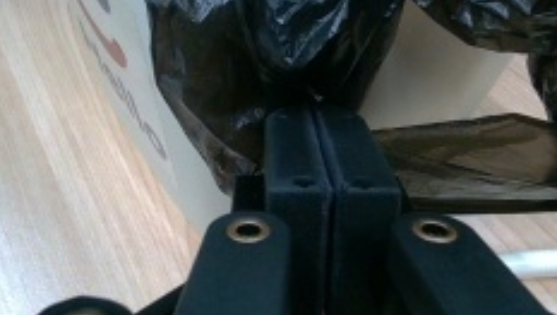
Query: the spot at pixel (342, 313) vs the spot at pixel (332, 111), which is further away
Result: spot at pixel (332, 111)
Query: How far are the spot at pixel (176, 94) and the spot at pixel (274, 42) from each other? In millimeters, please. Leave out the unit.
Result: 28
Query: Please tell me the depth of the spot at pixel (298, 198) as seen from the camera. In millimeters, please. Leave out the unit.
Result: 78
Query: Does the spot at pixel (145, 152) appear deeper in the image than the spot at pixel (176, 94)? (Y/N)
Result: Y.
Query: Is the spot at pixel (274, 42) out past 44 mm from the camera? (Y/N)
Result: Y.
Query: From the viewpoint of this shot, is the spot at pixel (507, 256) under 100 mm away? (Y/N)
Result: N.
